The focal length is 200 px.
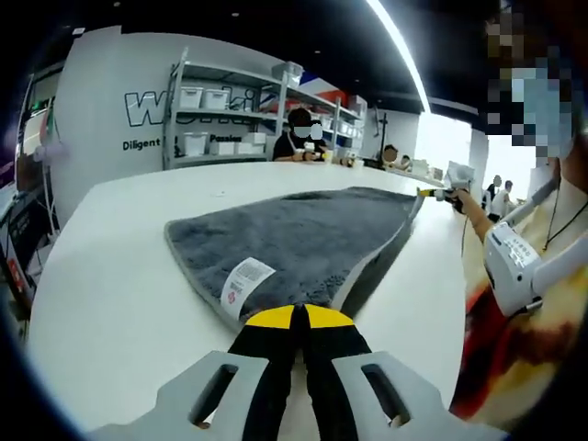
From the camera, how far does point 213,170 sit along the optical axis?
87.0cm

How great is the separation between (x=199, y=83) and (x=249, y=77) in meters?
0.716

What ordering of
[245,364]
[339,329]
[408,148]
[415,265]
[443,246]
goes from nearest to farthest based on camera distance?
[245,364] < [339,329] < [415,265] < [443,246] < [408,148]

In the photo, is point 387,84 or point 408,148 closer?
point 387,84

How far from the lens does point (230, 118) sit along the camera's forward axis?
258.2 centimetres

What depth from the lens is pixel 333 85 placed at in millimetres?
4188

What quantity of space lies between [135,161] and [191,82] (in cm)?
129.6

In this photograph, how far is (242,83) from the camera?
234.8 cm

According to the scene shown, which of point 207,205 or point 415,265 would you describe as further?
point 207,205

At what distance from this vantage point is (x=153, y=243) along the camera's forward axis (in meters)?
0.243

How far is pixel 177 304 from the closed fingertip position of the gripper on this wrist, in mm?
127

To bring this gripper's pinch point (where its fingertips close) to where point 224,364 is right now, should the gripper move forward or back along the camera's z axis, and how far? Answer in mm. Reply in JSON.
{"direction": "back", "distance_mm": 63}

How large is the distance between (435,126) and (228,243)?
6.951 m

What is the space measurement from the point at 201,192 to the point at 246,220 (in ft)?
0.872

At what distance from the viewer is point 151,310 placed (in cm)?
13.8

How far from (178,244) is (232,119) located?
3.024 m

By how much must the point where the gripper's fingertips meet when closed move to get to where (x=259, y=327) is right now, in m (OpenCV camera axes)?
(-0.017, 0.004, -0.037)

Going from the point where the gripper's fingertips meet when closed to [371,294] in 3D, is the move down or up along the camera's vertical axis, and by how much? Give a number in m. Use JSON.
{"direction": "down", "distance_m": 0.037}

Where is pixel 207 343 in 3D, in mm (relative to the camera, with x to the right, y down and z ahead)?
(-75, 103, 126)

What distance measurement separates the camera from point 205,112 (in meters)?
1.747

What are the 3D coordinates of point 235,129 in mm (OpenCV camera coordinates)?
(-986, -1455, 2762)

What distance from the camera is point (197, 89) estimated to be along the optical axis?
5.133 ft

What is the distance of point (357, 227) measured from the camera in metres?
0.361

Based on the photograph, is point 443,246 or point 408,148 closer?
point 443,246

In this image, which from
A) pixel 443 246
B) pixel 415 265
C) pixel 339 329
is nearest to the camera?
pixel 339 329

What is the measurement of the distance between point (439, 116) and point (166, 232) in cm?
716.9

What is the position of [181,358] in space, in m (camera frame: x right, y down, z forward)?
(-0.092, 0.110, 0.104)
